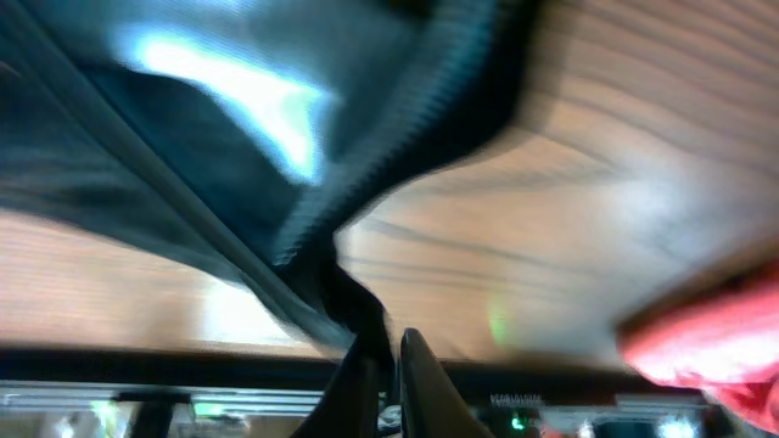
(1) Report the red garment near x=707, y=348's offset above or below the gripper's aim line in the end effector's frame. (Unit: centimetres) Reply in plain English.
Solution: The up/down move of the end effector in its own frame that lines it up with the red garment near x=707, y=348 is 10.2 cm down.
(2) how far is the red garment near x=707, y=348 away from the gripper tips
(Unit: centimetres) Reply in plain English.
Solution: The gap between the jaw tips and the red garment is about 25.1 cm.
